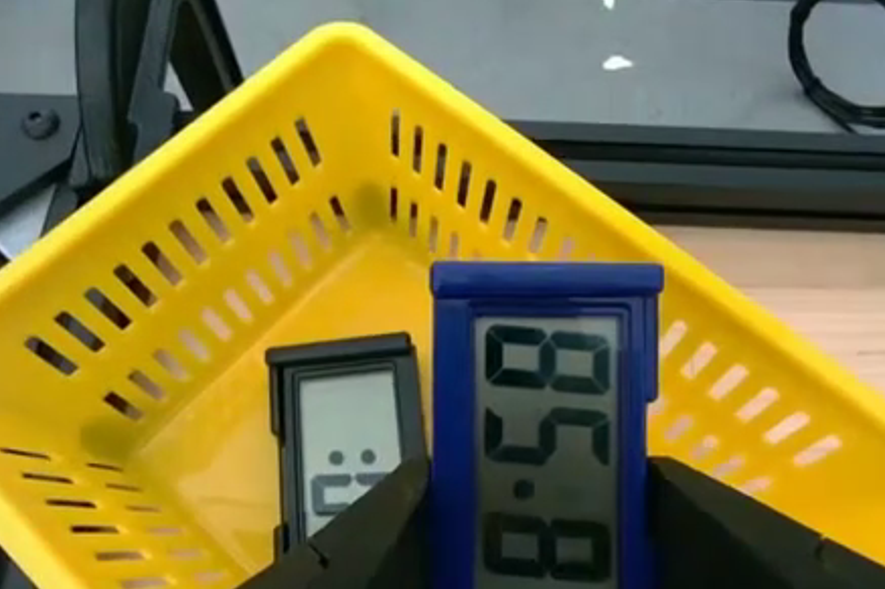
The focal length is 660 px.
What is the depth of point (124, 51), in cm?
16.2
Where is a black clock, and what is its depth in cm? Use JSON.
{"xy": [345, 444], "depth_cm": 14.6}
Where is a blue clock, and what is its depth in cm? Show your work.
Pixel: (545, 474)
Edges: (432, 474), (645, 474)
Size in the image = 645 - 432 = 213 px
Actual size ≈ 3.2 cm
Distance = focal length × actual size / size in the image = 660 × 3.2 / 213 = 9.9 cm
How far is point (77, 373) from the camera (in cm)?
13.5
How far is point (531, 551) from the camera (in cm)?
9.7
